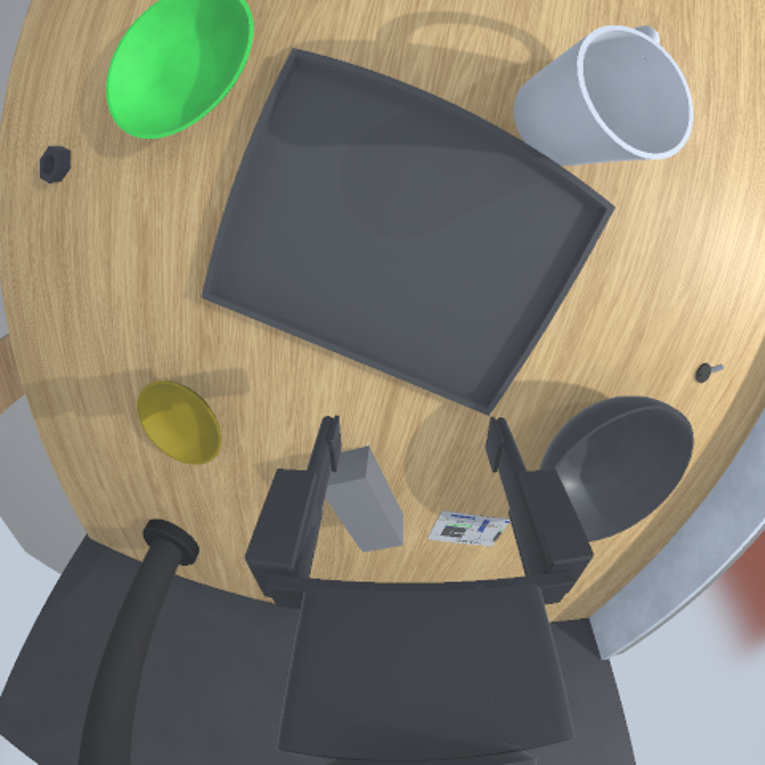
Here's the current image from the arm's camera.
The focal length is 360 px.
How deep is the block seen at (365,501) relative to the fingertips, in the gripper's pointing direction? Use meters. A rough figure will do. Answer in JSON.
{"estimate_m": 0.06}
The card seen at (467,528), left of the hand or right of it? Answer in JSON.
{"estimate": "right"}
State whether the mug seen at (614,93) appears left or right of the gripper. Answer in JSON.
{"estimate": "right"}
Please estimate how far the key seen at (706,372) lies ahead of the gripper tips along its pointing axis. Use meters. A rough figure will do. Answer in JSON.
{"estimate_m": 0.10}
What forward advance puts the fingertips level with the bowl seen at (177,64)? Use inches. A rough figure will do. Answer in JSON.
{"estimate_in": 4}
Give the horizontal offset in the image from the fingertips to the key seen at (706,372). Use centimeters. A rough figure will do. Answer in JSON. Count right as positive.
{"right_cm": 32}
